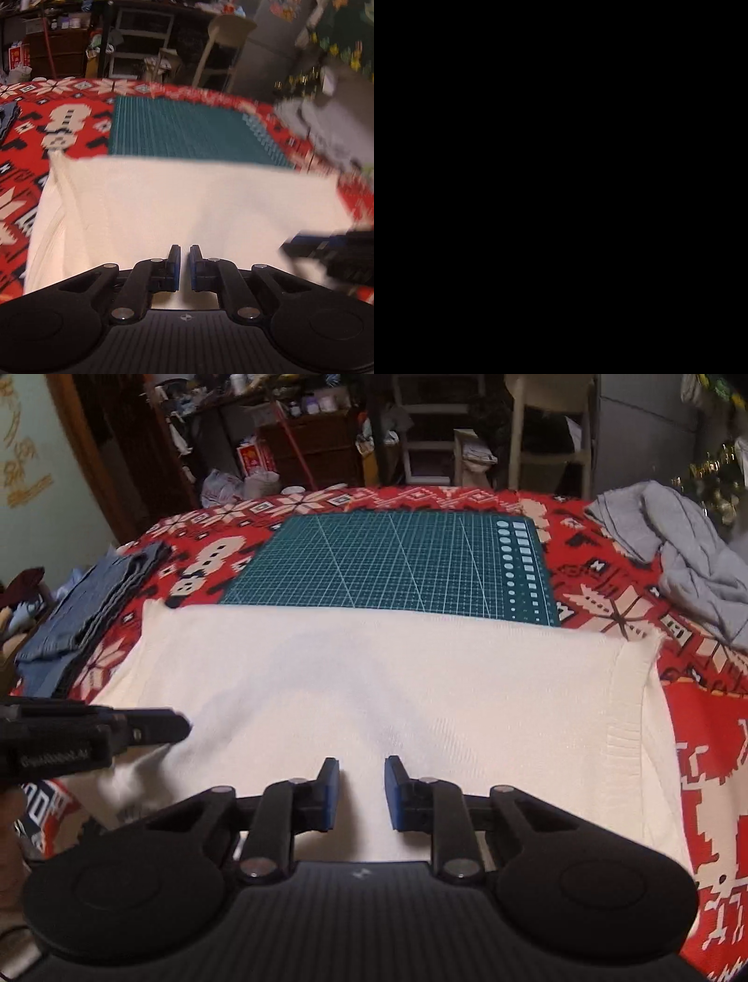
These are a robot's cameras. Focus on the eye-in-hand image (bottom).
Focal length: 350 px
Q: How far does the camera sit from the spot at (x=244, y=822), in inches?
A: The camera is 3.4 in from the spot at (x=244, y=822).
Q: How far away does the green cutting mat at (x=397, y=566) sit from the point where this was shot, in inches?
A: Looks like 11.5 in.
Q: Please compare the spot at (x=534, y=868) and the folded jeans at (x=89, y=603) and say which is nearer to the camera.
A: The closer one is the spot at (x=534, y=868).
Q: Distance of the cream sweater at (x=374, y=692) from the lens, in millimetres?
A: It's roughly 196 mm from the lens.
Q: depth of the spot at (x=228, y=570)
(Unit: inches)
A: I'd estimate 13.7 in.
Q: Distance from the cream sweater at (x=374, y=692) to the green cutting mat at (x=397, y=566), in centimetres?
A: Looks like 14.7 cm.
